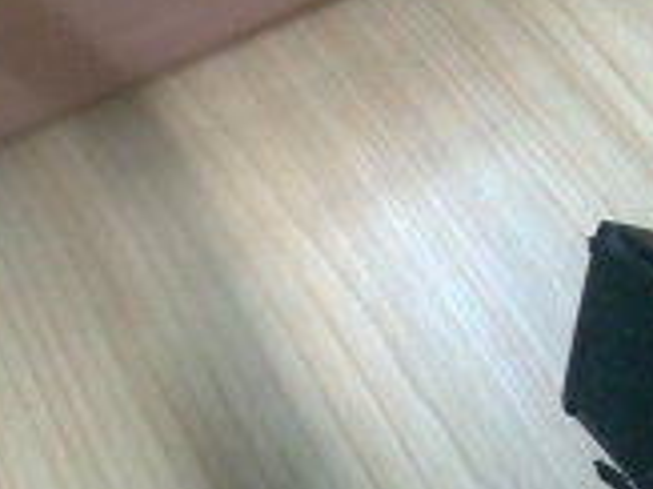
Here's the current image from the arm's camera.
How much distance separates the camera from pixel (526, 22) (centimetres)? Its depth is about 24.4 cm.
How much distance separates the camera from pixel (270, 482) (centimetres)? Its depth is about 18.5 cm.
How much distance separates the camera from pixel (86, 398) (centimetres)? Its depth is about 19.3 cm.
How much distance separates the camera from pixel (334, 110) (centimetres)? Its depth is about 23.1 cm.
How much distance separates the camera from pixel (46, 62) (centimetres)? Its depth is about 20.7 cm.
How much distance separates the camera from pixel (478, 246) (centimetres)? Its depth is about 21.2 cm.
